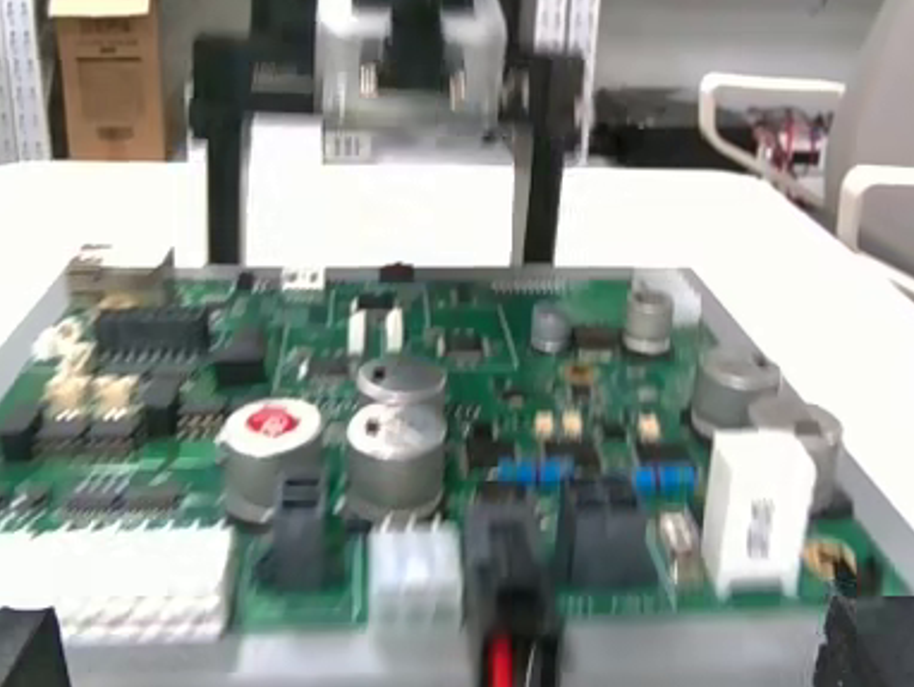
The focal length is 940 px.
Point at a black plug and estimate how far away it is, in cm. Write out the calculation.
Pixel: (508, 582)
Edges: (464, 600), (555, 594)
Size in pixels = sqrt((555 - 464)**2 + (600 - 594)**2) = 91 px
Real size ~ 1.5 cm
Distance from the camera = focal length * real size / size in pixels = 940 * 1.5 / 91 = 15.5 cm
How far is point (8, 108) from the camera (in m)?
2.333
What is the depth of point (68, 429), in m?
0.201
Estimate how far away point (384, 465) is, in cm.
17.9
